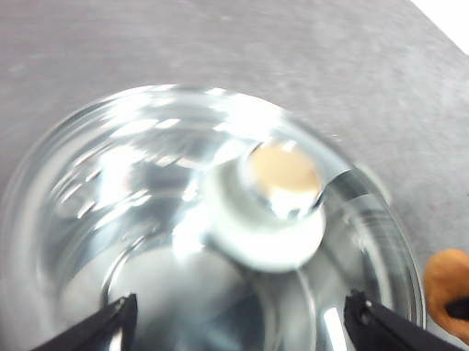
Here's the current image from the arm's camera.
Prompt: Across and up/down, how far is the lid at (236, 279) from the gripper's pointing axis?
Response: The alignment correction needed for the lid at (236, 279) in the gripper's frame is 0.5 cm to the left and 10.3 cm down.

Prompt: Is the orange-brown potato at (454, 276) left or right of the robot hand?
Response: For the orange-brown potato at (454, 276), it's right.

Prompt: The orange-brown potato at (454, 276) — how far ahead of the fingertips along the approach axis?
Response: Roughly 13.1 cm ahead of the tips.

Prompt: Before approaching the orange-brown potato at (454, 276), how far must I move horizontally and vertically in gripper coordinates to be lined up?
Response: The gripper should go 13.9 cm to the right and 5.9 cm down.

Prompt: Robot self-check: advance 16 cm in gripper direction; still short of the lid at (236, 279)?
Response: yes

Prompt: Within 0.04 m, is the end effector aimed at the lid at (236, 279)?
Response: no

